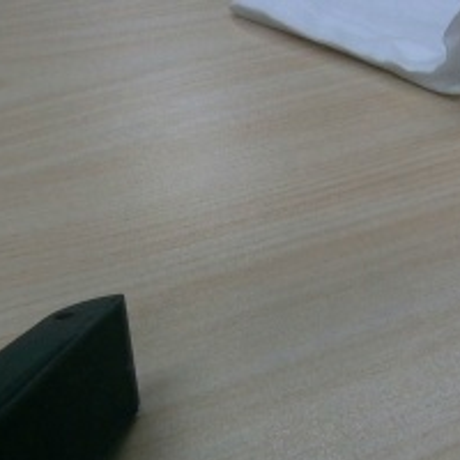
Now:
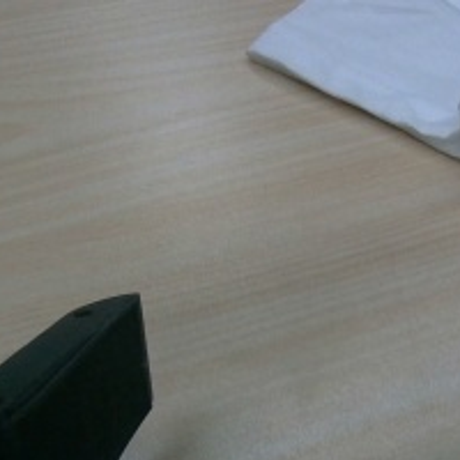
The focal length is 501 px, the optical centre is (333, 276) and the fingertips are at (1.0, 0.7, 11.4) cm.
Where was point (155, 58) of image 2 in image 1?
[138, 17]
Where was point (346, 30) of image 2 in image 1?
out of view
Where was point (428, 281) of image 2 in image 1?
[416, 206]
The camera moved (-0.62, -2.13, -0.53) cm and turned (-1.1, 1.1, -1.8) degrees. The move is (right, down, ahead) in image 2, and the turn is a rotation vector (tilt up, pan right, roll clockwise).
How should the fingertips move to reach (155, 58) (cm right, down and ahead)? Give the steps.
In image 1: (138, 17)
Lens distortion: small
Corrected for the turn = (138, 17) rotated by (1.1, -1.1, 1.8) degrees = (133, -4)
Shift in y = -4 - 58 = -62 px
Pixels from centre = -4 - 276 = -280 px
Depth = (focal length * move down - pixels from centre * move ahead) / shift = (501 * (-2.13) - (-280) * (-0.53)) / (-62) = (-1067.13 - 148.4) / (-62) = -1215.53 / (-62) = 19.6 cm
Right of the camera = (x - centre x) * depth / focal length = (155 - 333) * 19.6 / 501 = -7.0 cm
Down from the camera = (y - centre y) * depth / focal length = (58 - 276) * 19.6 / 501 = -8.5 cm
From the fingertips = (right, down, depth) - fingertips = (-7.0, -8.5, 19.6) - (1.0, 0.7, 11.4) = (-8.0, -9.2, 8.2) cm
Between the fingers? no
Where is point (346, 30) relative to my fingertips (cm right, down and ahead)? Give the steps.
In image 1: out of view, so can't triangulate
Estimated depth ~ 20.7 cm
Right of the camera = (x - centre x) * depth / focal length = (346 - 333) * 20.7 / 501 = 0.5 cm
Down from the camera = (y - centre y) * depth / focal length = (30 - 276) * 20.7 / 501 = -10.2 cm
From the fingertips = (right, down, depth) - fingertips = (0.5, -10.2, 20.7) - (1.0, 0.7, 11.4) = (-0.5, -10.9, 9.3) cm
Between the fingers? no
